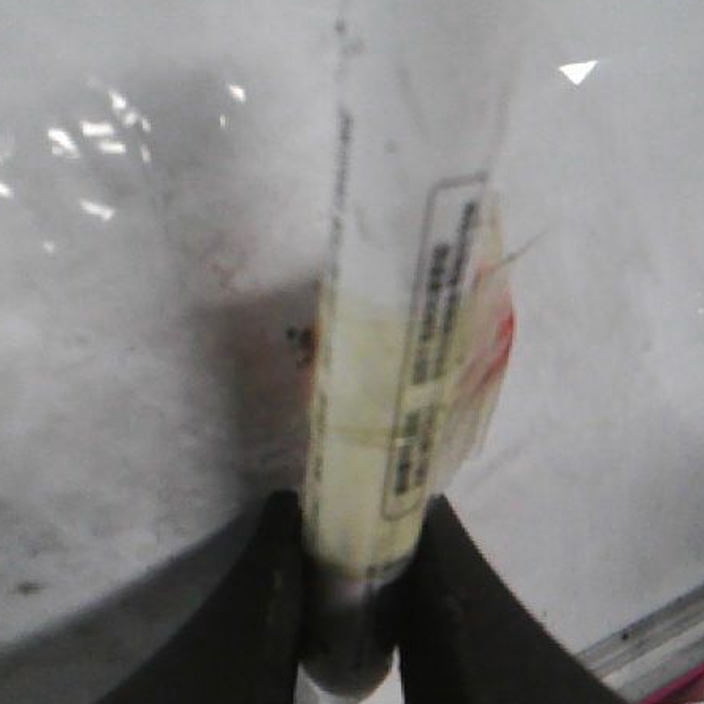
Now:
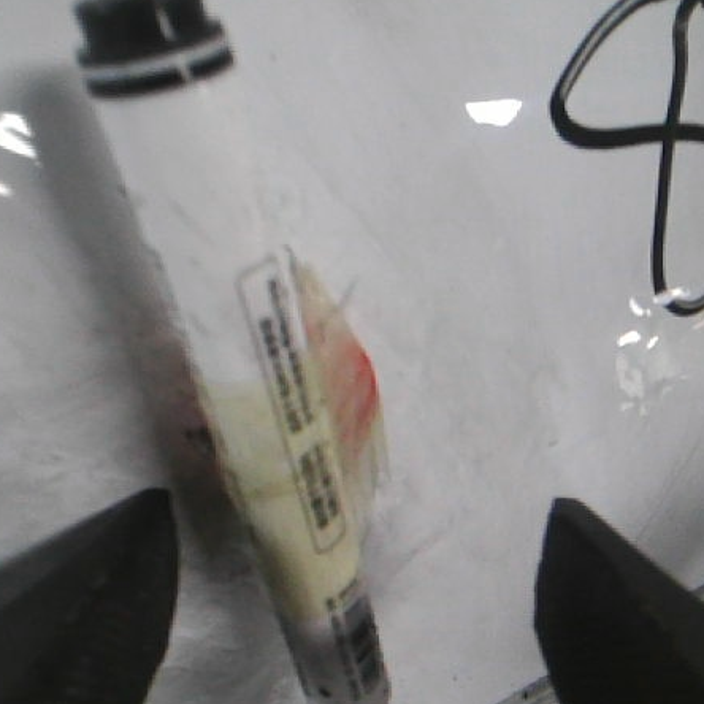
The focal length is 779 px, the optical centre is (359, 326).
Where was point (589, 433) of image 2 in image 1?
[687, 339]
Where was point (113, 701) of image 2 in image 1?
on the gripper
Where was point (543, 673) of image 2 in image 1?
[646, 612]
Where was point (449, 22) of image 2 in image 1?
out of view
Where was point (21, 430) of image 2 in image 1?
[39, 304]
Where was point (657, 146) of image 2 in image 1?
out of view
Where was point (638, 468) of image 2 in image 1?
out of view
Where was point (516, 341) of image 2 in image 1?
[599, 225]
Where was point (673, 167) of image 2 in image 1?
out of view
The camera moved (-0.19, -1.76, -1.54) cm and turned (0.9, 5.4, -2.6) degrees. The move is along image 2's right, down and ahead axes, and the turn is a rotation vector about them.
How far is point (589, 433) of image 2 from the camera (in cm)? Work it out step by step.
Same point in image 1: (687, 339)
Lens distortion: small
With the camera's turn undone = (687, 339) rotated by (-0.9, -5.4, 2.6) degrees = (603, 363)
Shift in y = 363 - 433 = -70 px
Pixels from centre = 363 - 326 = 37 px
Depth = (focal length · move down - pixels from centre · move ahead) / shift = (779 · (-1.76) - 37 · (-1.54)) / (-70) = (-1371.04 - (-56.98)) / (-70) = -1314.06 / (-70) = 18.8 cm
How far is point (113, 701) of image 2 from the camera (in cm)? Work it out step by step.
Same point in image 1: it moves with the camera, so can't triangulate
Depth ≈ 9.1 cm
